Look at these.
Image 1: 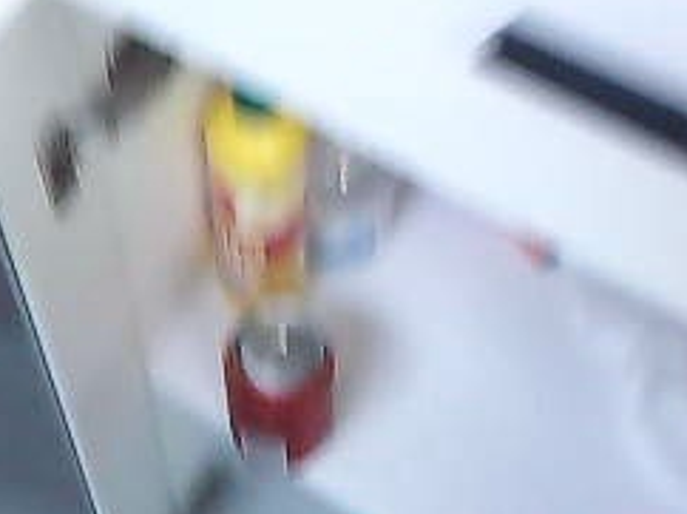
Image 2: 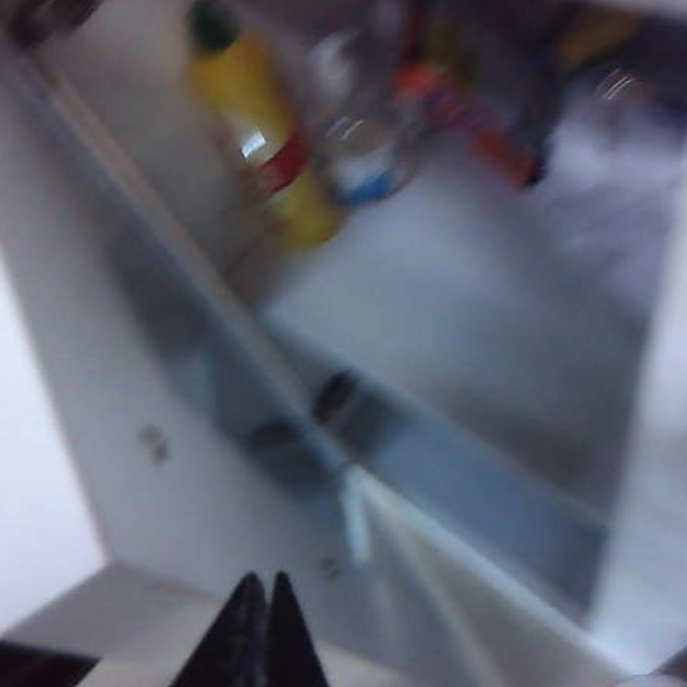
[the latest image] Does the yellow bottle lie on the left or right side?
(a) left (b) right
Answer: (a)
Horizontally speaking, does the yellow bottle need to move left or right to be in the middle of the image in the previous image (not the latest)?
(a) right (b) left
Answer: (a)
